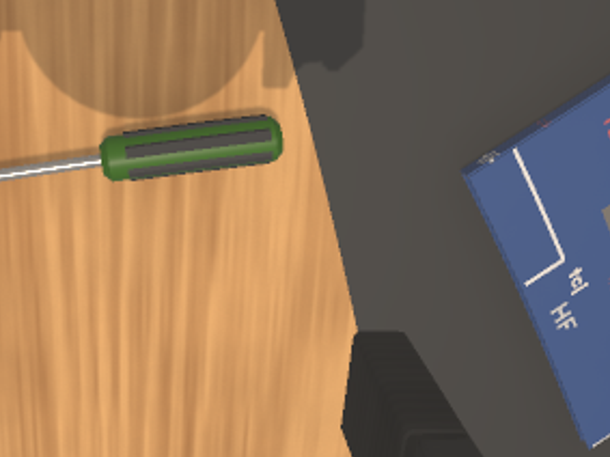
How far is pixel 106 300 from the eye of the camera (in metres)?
0.36

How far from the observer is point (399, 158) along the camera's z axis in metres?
0.37

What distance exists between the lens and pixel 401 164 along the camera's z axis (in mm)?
371

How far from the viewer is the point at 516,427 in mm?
424
